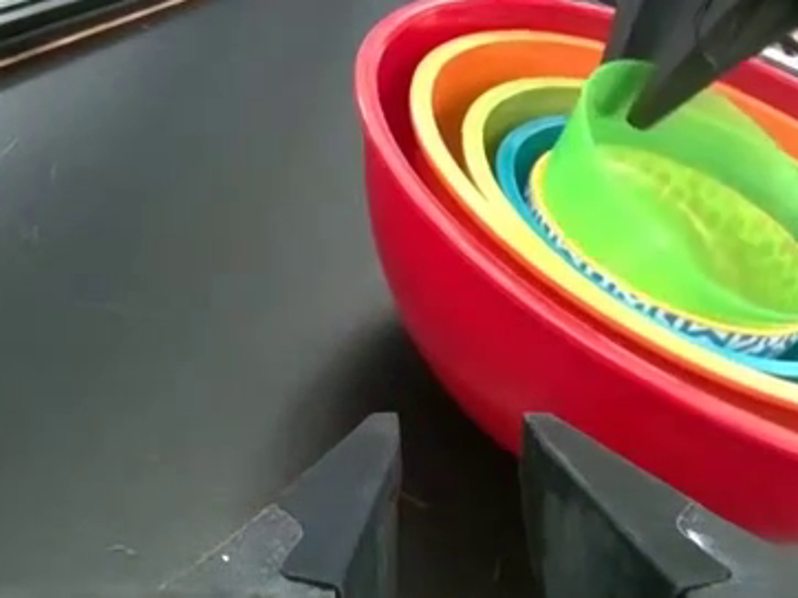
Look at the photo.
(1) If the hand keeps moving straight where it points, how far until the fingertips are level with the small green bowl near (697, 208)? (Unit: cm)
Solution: 19.0 cm.
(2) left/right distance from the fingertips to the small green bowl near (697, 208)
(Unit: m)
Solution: 0.112 m right.
